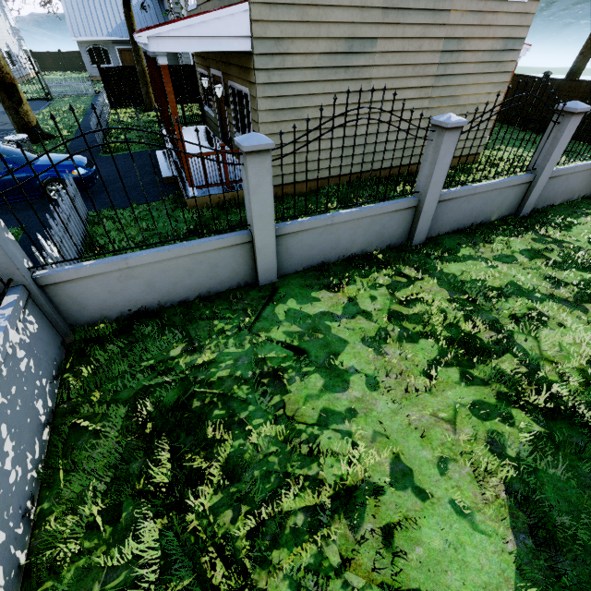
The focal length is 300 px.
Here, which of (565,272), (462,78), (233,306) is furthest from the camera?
(462,78)

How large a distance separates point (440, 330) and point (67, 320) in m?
5.56

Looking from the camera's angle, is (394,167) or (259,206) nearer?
(259,206)

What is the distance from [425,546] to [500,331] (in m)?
3.17

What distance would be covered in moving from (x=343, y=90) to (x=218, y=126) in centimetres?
565

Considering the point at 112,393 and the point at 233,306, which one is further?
the point at 233,306

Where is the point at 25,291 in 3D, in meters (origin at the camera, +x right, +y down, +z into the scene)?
(-3.40, -0.05, 3.72)

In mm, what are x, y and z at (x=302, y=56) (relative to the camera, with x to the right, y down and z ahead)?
(151, -5213, 6453)

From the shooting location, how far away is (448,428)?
3342 mm

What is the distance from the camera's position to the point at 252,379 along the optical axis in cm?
387

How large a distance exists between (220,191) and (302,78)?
3.21 m

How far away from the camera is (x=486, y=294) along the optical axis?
512cm

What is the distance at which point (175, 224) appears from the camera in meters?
6.95

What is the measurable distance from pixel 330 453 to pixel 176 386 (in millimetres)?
2080

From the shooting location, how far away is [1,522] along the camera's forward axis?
2471mm

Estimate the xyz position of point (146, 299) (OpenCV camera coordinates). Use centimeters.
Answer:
(-236, 7, 468)

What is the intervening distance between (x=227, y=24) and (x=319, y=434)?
7.29 meters

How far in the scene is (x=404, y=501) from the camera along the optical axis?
2.82 m

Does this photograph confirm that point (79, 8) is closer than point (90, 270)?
No

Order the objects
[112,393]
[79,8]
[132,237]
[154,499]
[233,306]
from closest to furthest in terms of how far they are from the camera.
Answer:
[154,499]
[112,393]
[233,306]
[132,237]
[79,8]

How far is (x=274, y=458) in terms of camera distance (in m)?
3.14

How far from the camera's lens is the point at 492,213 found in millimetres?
6977

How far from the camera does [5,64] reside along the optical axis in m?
11.3
